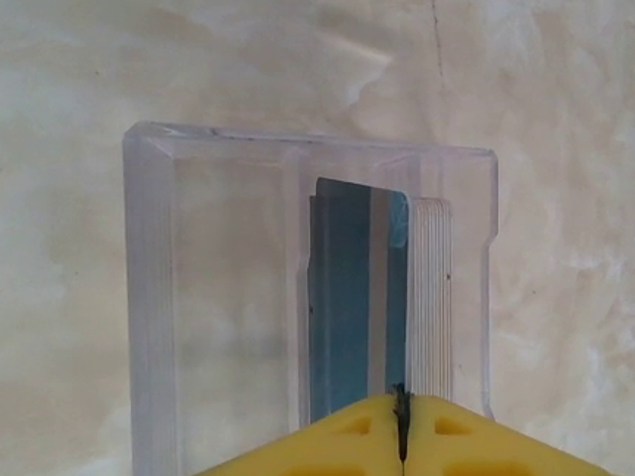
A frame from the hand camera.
Query: How far across, left or right, is the card holder located at 209,290 from the jaws?
Result: left by 5.4 cm
Query: Tool tip moves 20 cm along its heading. Still short of the blue card located at 352,290 afterwards? Yes or no?
Result: no
Query: Relative to my fingertips, how far to the side is the blue card located at 352,290?
Result: left by 1.6 cm
Query: How far ahead of the fingertips, along the gripper's axis, is the card holder located at 209,290?
Result: approx. 6.6 cm
